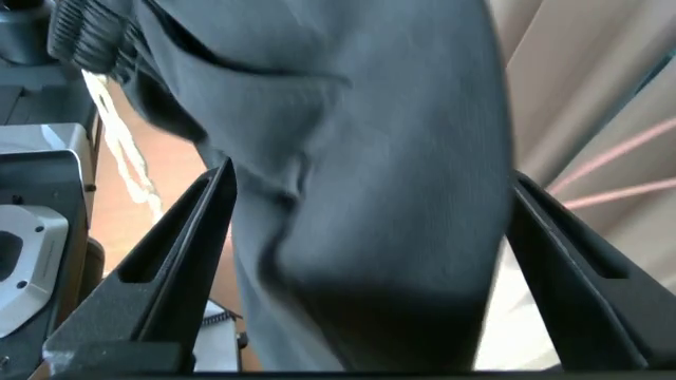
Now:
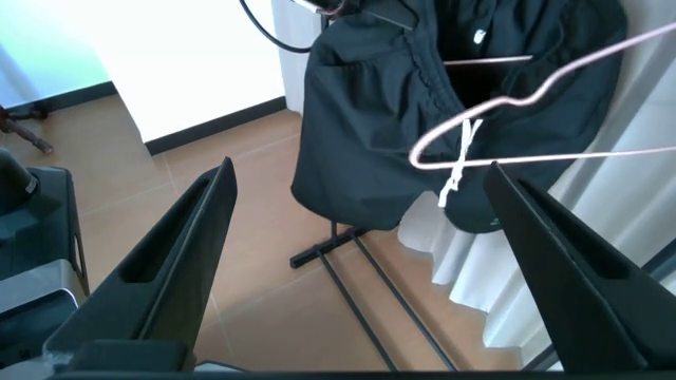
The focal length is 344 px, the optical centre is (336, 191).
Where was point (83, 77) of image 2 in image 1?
out of view
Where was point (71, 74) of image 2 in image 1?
out of view
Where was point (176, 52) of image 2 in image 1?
out of view
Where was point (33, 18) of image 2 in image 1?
out of view
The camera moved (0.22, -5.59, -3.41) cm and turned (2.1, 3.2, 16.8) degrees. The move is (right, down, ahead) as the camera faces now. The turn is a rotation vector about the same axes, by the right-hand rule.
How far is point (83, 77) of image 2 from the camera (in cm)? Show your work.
Same point in image 1: out of view, so can't triangulate
Depth by eye ≈ 204.8 cm
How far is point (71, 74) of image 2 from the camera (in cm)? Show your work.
Same point in image 1: out of view, so can't triangulate
Depth by eye ≈ 200.2 cm
